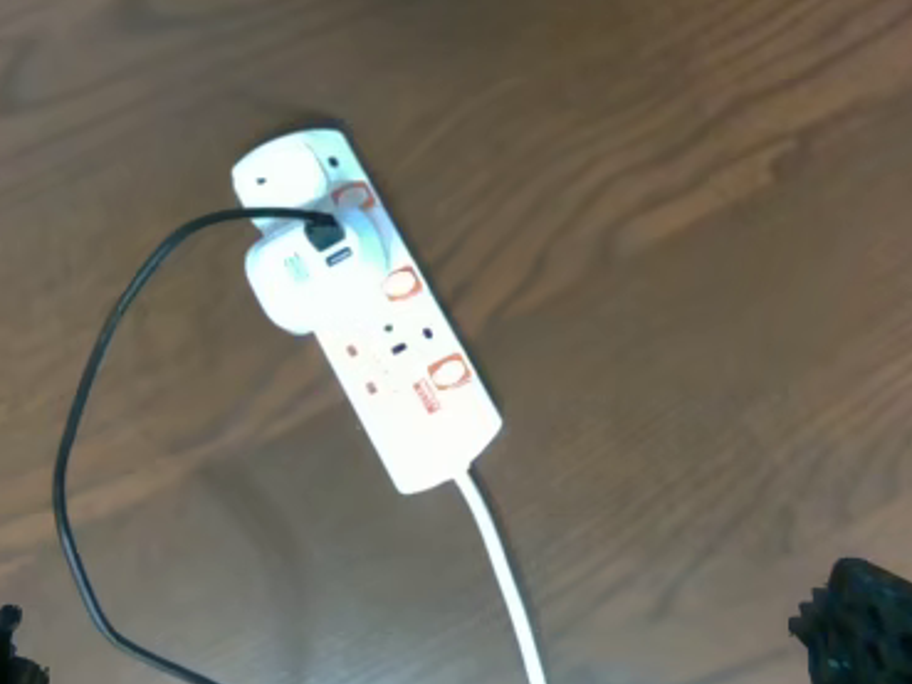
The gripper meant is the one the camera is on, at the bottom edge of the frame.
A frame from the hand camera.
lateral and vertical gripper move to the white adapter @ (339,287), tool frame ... Left: 25 millimeters, then down: 60 millimeters
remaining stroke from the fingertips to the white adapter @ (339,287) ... 305 millimeters
